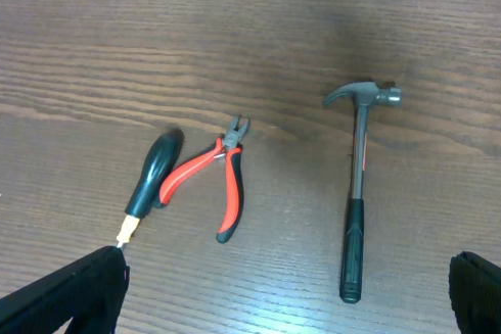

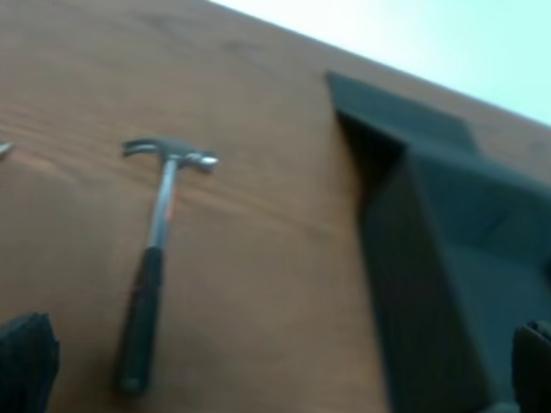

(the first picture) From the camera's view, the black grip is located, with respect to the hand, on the right.
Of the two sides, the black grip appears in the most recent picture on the left.
